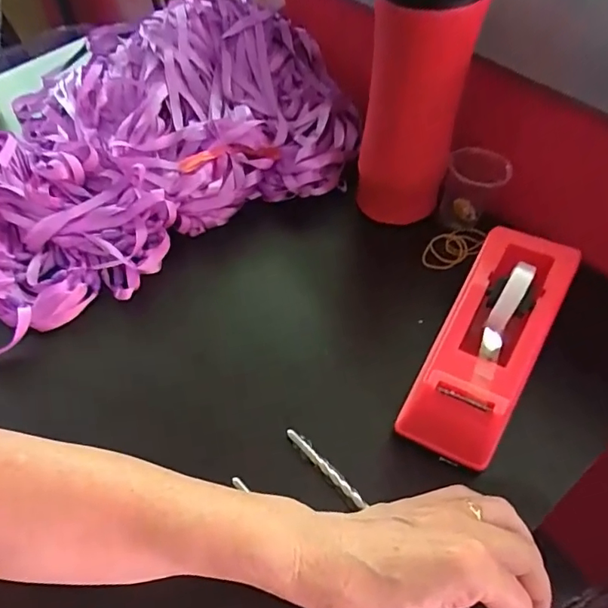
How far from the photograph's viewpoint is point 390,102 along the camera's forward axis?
0.408 m

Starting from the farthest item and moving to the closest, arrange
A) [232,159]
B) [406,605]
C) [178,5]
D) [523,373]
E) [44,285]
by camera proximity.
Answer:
[178,5] > [232,159] > [44,285] > [523,373] > [406,605]

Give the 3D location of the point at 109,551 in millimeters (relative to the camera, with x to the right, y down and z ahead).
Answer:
(-105, 133, 242)

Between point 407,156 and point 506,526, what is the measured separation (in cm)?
29.4

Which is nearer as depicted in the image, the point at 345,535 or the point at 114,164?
the point at 345,535

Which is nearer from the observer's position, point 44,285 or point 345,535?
point 345,535

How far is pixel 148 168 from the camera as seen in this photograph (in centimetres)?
47.2

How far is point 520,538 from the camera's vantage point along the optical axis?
265 mm

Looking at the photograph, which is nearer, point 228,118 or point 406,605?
point 406,605

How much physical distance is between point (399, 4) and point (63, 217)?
12.49 inches

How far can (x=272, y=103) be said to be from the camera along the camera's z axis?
53.0 cm

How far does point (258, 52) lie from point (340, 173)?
0.185 m

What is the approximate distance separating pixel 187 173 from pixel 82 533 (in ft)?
1.074

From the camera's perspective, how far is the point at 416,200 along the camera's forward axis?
46.2 centimetres

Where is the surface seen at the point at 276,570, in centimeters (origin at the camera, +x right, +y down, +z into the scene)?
(-1.4, 13.2, 22.9)

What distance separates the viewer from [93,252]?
17.27 inches

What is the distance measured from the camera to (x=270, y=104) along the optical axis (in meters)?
0.526

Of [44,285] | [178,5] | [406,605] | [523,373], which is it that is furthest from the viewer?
[178,5]

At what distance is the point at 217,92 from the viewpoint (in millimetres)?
531

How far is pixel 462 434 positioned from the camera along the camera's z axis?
297mm

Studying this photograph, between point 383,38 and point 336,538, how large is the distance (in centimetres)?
33.0

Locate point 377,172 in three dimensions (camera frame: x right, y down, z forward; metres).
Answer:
(0.060, -0.108, 0.450)

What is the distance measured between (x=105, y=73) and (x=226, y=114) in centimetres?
16.0
